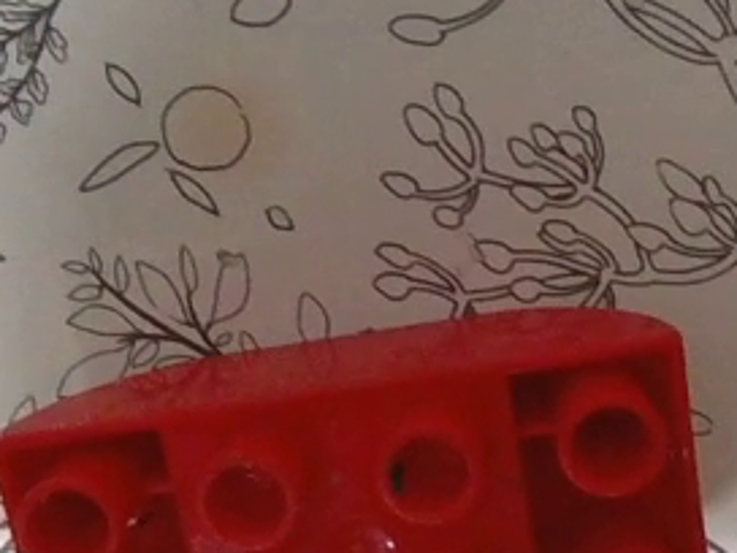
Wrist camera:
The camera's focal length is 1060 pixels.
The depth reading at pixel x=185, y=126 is 111 millimeters.
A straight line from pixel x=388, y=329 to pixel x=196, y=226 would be 23 millimeters long.
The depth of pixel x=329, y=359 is 105 millimeters.
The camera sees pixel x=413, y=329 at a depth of 111 millimeters.
